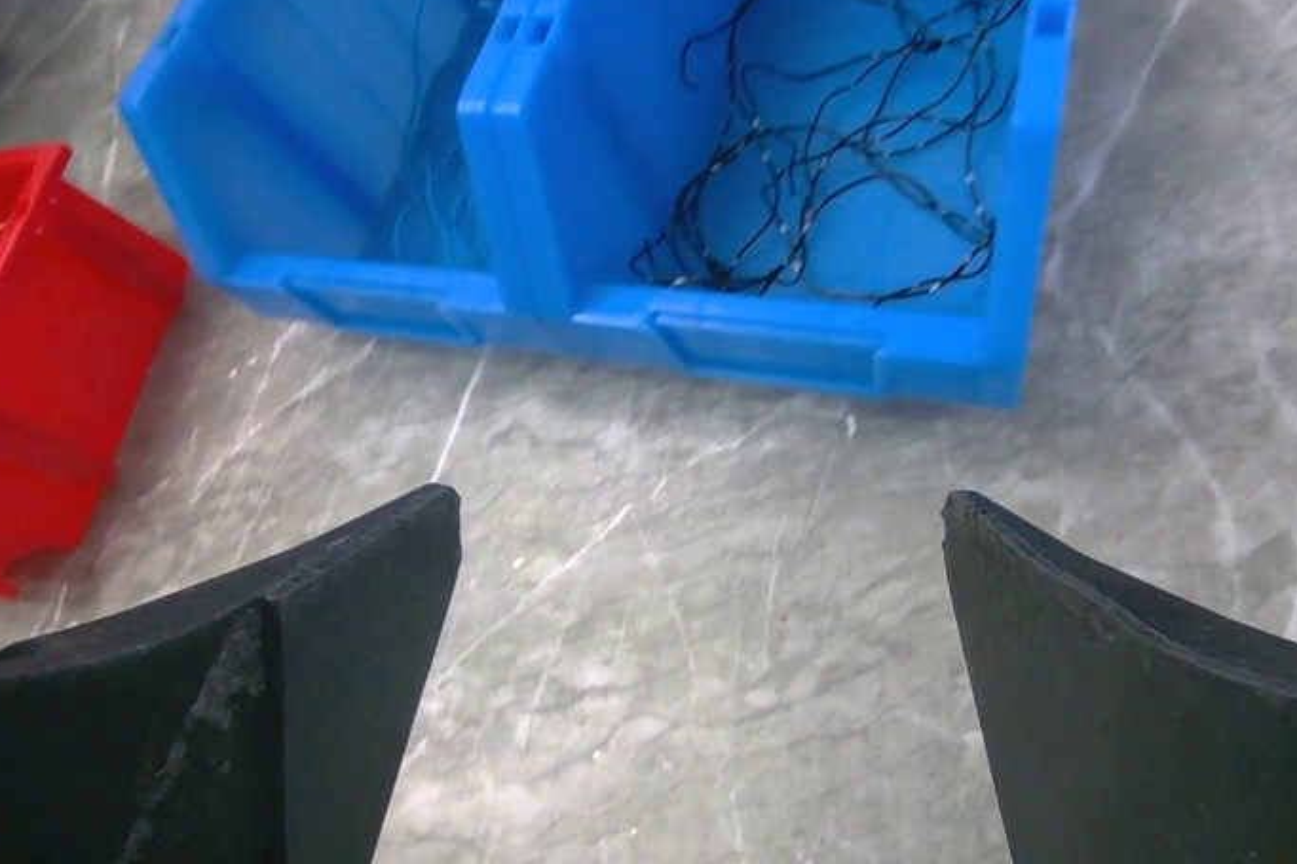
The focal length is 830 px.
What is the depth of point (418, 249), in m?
0.370
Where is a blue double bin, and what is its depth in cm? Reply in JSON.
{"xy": [802, 352], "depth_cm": 25.4}
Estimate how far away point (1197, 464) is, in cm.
25.6
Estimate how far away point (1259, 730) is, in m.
0.060
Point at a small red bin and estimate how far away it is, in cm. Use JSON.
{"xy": [14, 361], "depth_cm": 32.2}
